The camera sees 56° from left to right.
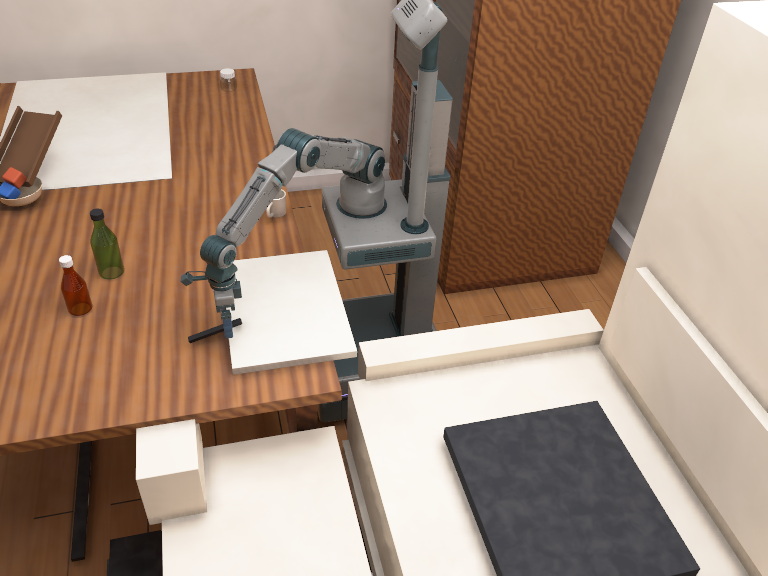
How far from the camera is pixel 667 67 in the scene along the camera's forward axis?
3.151 metres

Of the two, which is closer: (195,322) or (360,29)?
(195,322)

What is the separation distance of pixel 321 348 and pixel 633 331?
2.771 ft

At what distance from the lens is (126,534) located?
234.1 centimetres

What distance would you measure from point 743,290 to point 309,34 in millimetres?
2518

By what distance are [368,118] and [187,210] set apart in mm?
1635

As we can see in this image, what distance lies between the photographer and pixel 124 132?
2797 mm

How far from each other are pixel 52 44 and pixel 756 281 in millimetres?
3004

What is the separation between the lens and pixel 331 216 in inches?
90.55

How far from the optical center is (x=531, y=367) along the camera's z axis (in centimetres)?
213.5

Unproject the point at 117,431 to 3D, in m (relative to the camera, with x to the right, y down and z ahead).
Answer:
(-0.645, 0.347, 1.744)

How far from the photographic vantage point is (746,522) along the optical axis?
5.255 feet

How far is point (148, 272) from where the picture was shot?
2172 millimetres

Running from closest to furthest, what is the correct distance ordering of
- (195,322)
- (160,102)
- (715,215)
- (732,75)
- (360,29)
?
1. (732,75)
2. (715,215)
3. (195,322)
4. (160,102)
5. (360,29)

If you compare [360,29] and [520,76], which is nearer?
[520,76]

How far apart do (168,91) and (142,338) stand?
1522mm

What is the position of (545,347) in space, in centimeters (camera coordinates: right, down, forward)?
(48.6, 17.9, 216.7)

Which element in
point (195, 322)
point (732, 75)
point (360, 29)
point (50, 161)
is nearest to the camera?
point (732, 75)

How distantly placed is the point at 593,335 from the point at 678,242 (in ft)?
1.655

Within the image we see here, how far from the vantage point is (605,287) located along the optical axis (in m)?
3.413

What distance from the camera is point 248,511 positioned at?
1.797 metres

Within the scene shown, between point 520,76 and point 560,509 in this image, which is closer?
point 560,509

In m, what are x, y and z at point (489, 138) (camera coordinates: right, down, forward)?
(0.414, -0.587, 2.830)
